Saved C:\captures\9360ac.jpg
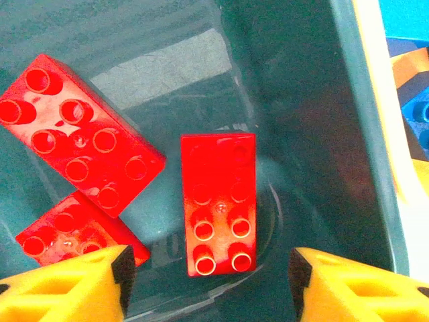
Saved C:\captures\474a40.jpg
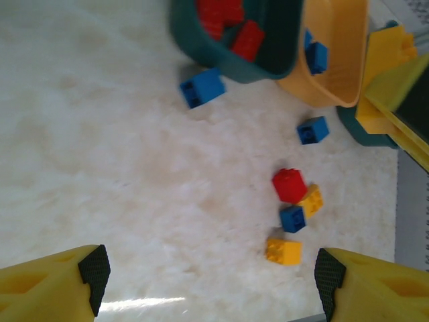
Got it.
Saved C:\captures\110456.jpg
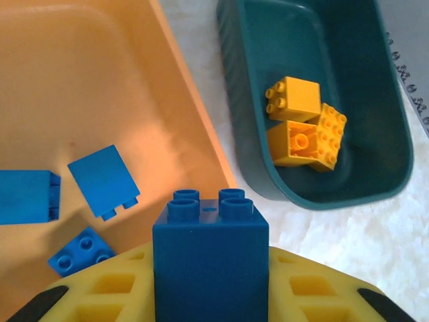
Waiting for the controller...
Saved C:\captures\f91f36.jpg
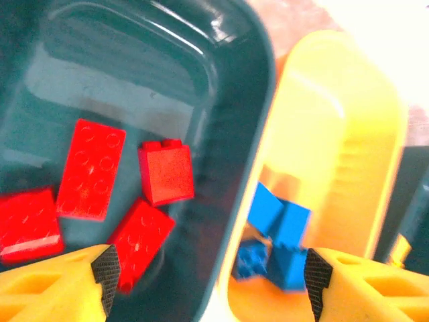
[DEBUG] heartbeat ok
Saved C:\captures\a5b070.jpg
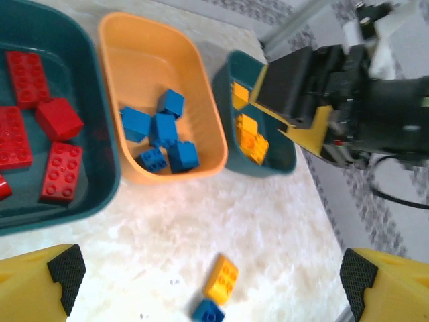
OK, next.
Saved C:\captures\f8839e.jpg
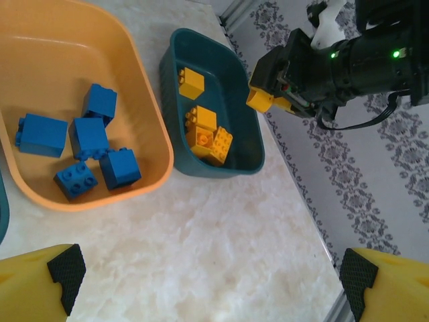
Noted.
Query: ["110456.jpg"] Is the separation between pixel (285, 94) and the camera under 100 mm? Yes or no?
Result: No
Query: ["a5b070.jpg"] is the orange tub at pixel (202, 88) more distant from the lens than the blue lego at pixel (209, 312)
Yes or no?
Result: Yes
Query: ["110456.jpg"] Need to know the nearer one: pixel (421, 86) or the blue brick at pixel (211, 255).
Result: The blue brick at pixel (211, 255)
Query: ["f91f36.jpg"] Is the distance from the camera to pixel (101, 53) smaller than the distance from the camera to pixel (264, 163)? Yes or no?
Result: Yes
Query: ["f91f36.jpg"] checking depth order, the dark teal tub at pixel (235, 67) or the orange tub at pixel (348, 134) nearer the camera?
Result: The dark teal tub
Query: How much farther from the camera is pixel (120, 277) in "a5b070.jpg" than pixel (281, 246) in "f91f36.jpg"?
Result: 58 mm
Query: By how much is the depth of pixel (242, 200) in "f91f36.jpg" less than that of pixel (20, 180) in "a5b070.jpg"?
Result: 100 mm
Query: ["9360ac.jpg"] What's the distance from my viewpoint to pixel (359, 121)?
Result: 70 mm
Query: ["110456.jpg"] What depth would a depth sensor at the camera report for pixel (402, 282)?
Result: 296 mm
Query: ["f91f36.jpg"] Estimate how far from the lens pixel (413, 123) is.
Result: 385 mm
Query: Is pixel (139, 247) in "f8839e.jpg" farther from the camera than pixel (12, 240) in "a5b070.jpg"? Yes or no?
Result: Yes
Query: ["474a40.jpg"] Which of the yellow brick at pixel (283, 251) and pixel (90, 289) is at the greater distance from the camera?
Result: The yellow brick at pixel (283, 251)
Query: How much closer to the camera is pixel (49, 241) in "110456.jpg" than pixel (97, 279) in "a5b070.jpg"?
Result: 115 mm
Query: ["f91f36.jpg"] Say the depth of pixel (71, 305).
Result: 64 mm
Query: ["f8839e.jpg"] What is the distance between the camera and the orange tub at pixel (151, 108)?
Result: 330 mm
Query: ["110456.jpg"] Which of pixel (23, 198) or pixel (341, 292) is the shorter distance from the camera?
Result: Pixel (341, 292)
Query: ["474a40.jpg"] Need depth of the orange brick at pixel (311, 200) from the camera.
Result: 418 mm
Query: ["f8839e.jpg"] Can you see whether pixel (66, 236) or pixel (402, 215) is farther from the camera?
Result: Pixel (402, 215)
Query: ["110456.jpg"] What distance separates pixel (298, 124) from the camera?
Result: 226 mm
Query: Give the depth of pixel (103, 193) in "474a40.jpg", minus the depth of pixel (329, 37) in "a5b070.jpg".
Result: -399 mm
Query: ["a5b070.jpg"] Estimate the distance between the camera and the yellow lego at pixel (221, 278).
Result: 370 mm
